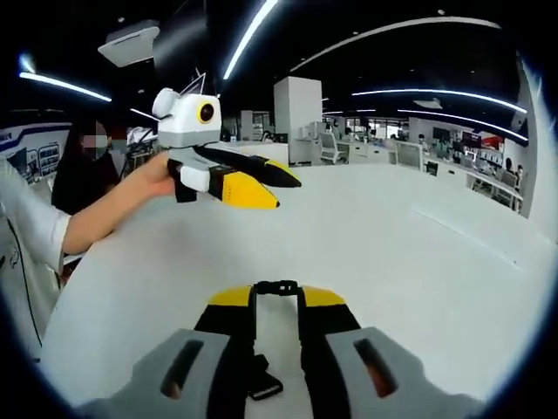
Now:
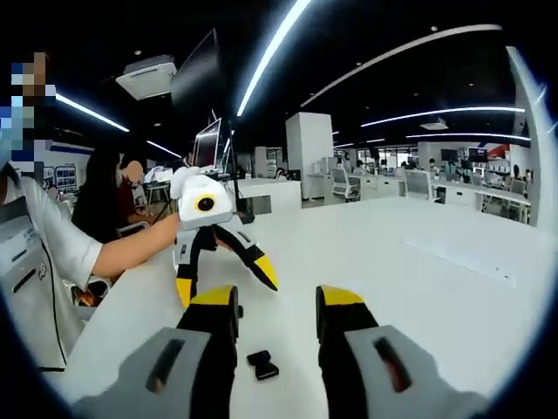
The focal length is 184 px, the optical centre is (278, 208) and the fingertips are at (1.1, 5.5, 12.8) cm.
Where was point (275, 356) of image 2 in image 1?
[273, 362]
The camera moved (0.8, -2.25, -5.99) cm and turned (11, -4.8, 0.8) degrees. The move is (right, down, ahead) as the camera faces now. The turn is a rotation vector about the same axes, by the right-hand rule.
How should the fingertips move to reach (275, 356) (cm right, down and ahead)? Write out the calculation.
Same point in image 1: (273, 362)
Lens distortion: significant, but it mostly cancels in the depth
Corrected for the turn = (273, 362) rotated by (-11, 4.8, -0.8) degrees = (292, 435)
Shift in y = 435 − 356 = 79 px
Pixels from centre = 435 − 208 = 227 px
Depth = (focal length × move down − pixels from centre × move ahead) / shift = (184 × (-2.25) − 227 × (-5.99)) / 79 = (-414 − (-1359.73)) / 79 = 945.73 / 79 = 12.0 cm
Right of the camera ≈ -0.2 cm
Down from the camera ≈ 12.6 cm
From the fingertips = (right, down, depth) − fingertips = (-0.2, 12.6, 12.0) − (1.1, 5.5, 12.8) = (-1.3, 7.1, -0.8) cm
If I closed now, would that point be between the fingertips? no
